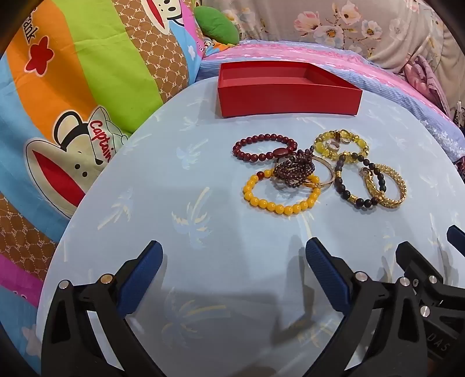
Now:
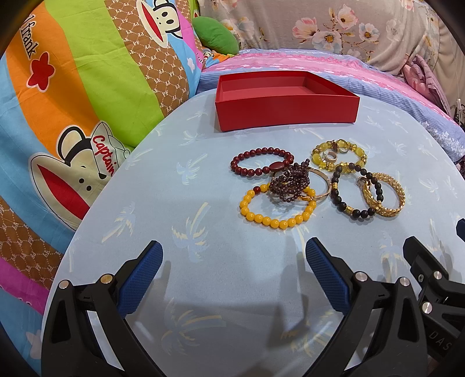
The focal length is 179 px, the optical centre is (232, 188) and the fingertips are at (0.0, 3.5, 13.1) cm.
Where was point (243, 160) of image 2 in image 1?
[246, 145]
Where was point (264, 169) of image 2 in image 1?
[268, 154]
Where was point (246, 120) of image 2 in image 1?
[249, 107]
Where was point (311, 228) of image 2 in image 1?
[316, 215]
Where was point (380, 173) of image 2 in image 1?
[382, 165]
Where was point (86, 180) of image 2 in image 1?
[82, 166]
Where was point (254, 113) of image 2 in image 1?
[257, 100]
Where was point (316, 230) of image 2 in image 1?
[321, 218]
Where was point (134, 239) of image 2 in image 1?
[132, 226]
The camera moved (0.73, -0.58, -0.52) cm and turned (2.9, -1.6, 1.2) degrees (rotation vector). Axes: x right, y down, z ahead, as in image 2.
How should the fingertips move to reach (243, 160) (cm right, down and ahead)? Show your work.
In image 1: (246, 145)
Lens distortion: small
With the camera's turn undone = (246, 145) rotated by (-2.9, 1.6, -1.2) degrees = (250, 154)
Disparity in x = 250 - 243 = 7 px, too small to triangulate
Depth ~ 21.2 cm
Right of the camera = (x - centre x) * depth / focal length = (243 - 232) * 21.2 / 179 = 1.3 cm
Down from the camera = (y - centre y) * depth / focal length = (160 - 188) * 21.2 / 179 = -3.3 cm
Offset = (right, down, depth) - fingertips = (1.3, -3.3, 21.2) - (0.0, 3.5, 13.1) = (1.3, -6.8, 8.1) cm
Between the fingers? no
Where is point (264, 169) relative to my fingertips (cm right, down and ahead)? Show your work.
In image 1: (268, 154)
Lens distortion: small
With the camera's turn undone = (268, 154) rotated by (-2.9, 1.6, -1.2) degrees = (272, 162)
Disparity in x = 272 - 264 = 8 px, too small to triangulate
Depth ~ 18.0 cm
Right of the camera = (x - centre x) * depth / focal length = (264 - 232) * 18.0 / 179 = 3.2 cm
Down from the camera = (y - centre y) * depth / focal length = (169 - 188) * 18.0 / 179 = -1.9 cm
Offset = (right, down, depth) - fingertips = (3.2, -1.9, 18.0) - (0.0, 3.5, 13.1) = (3.2, -5.4, 4.9) cm
Between the fingers? no
